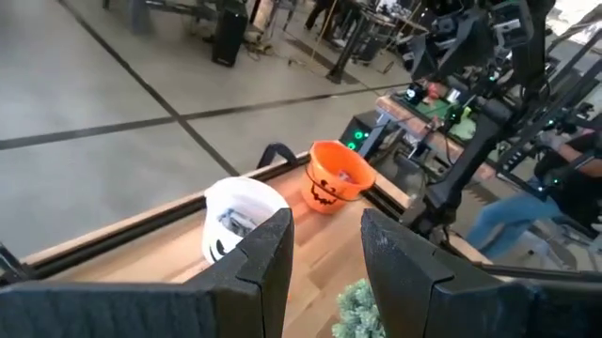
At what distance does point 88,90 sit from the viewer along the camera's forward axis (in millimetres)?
2123

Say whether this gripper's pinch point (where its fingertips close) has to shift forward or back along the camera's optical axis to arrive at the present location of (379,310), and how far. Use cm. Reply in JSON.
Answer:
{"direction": "back", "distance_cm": 2.0}

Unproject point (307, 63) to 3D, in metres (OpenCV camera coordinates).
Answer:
(0.069, -1.725, 4.846)

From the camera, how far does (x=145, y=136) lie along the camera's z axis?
201.1 cm

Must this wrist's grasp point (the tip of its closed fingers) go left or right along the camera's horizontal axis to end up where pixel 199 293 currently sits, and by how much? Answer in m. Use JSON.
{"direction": "left", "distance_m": 0.022}

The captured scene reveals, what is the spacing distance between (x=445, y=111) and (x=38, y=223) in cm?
226.8

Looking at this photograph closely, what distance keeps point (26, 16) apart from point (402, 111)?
310.2 centimetres

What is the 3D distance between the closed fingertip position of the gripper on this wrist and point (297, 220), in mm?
617

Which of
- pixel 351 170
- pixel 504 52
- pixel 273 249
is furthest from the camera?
pixel 351 170

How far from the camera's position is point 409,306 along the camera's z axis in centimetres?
7.0

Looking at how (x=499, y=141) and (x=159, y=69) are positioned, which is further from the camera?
(x=159, y=69)

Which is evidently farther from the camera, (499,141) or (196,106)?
(196,106)

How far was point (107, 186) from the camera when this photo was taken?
1.587 meters

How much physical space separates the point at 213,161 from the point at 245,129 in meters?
0.591

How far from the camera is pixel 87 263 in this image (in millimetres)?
450

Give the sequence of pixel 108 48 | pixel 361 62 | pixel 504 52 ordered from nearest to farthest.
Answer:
pixel 504 52
pixel 108 48
pixel 361 62

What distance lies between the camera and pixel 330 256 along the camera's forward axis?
0.672 metres

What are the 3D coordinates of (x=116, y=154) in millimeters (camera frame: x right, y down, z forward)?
(-1099, -101, 1781)

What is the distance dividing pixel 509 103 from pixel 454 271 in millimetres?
699

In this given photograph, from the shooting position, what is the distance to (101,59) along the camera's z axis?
8.151ft

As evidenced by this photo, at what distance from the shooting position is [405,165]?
107.91 inches

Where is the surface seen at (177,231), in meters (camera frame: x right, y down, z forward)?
(-0.229, 0.110, 0.555)

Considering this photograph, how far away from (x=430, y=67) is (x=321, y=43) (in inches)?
221.43

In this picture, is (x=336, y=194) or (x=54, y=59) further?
(x=54, y=59)

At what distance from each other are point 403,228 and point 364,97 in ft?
16.164

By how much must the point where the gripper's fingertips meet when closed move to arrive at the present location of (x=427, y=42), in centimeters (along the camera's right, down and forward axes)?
(17.3, -20.9, 33.6)

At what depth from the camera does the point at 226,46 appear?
3335mm
